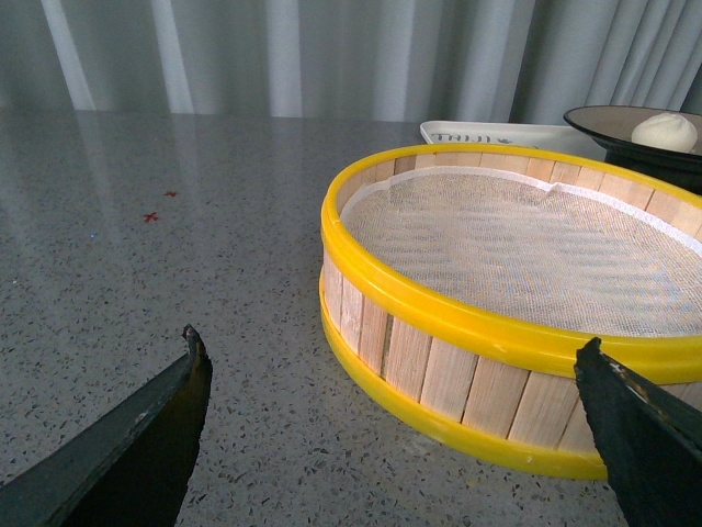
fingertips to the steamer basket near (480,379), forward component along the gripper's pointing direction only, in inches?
1.6 inches

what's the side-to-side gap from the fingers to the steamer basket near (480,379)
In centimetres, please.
3.9 centimetres to the right

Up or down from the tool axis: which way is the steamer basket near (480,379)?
down

